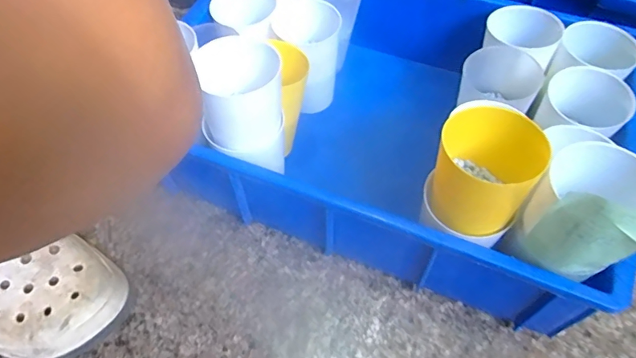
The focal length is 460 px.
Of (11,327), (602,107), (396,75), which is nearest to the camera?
(11,327)

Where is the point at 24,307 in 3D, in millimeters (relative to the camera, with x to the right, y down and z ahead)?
(-225, 99, 352)

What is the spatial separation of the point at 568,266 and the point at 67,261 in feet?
1.207

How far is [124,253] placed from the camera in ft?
1.388

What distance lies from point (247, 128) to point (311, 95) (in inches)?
4.83

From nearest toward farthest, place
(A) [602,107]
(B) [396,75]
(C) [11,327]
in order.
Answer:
(C) [11,327] < (A) [602,107] < (B) [396,75]

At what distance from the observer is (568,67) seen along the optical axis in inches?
15.25

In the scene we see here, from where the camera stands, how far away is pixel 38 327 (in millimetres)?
347

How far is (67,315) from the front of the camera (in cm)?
34.9

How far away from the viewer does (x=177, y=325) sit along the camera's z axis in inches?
15.35

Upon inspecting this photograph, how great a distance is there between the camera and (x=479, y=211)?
0.943 ft

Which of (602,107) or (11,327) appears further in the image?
(602,107)

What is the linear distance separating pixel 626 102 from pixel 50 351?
496 mm

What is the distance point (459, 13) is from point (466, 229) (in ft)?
0.807

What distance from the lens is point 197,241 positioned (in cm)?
43.0

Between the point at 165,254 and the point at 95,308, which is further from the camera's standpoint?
the point at 165,254

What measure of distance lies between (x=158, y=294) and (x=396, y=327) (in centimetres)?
20.8

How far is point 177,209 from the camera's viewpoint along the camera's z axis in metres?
0.447

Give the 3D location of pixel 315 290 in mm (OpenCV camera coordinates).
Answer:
(-2, 98, 404)

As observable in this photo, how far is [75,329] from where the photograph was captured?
0.349 m

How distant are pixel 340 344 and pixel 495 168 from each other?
20.0 cm

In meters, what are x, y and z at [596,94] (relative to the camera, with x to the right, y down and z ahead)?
(0.234, -0.071, 0.387)
